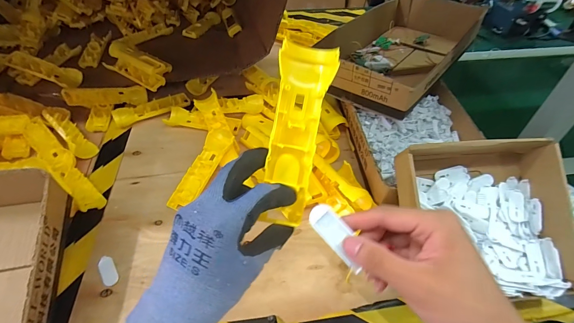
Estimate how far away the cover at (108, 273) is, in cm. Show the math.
Endpoints: (103, 256), (113, 286)
True size ≈ 4.6 cm
Apparent size = √((113 - 103)² + (286 - 256)²) = 32 px
Focal length ≈ 300 px
Depth = focal length · true size / apparent size = 300 · 4.6 / 32 = 43.1 cm
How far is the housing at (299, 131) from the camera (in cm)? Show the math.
Endpoints: (311, 48), (275, 223)
True size ≈ 16.2 cm
Apparent size = √((311 - 275)² + (223 - 48)²) = 179 px
Depth = focal length · true size / apparent size = 300 · 16.2 / 179 = 27.2 cm
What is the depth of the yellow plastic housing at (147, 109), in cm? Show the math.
Endpoints: (113, 120), (190, 101)
True size ≈ 18.1 cm
Apparent size = √((190 - 113)² + (120 - 101)²) = 79 px
Depth = focal length · true size / apparent size = 300 · 18.1 / 79 = 68.7 cm
